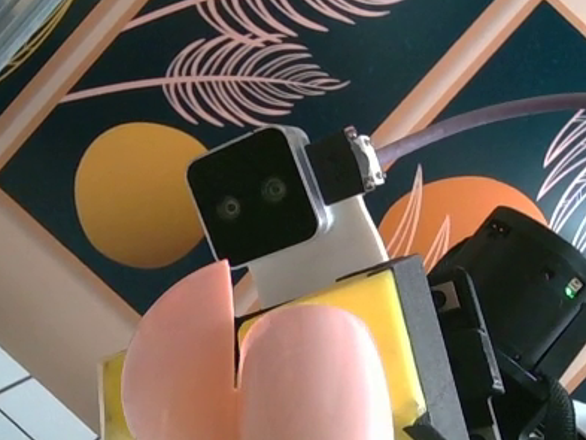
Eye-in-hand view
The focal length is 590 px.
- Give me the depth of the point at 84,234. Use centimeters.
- The distance from the camera to the point at 84,234 is 72.2 centimeters.
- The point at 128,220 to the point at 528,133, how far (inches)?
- Taking depth into account, the point at 128,220 and the point at 528,133 are 19.5 inches apart.
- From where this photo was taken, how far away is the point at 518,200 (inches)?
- The point at 518,200 appears at a camera distance of 28.1 inches.
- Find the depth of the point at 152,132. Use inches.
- The point at 152,132 is at a depth of 28.6 inches.
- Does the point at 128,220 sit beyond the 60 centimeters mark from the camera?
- yes
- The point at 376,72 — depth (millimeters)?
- The camera sees the point at 376,72 at a depth of 720 millimeters.
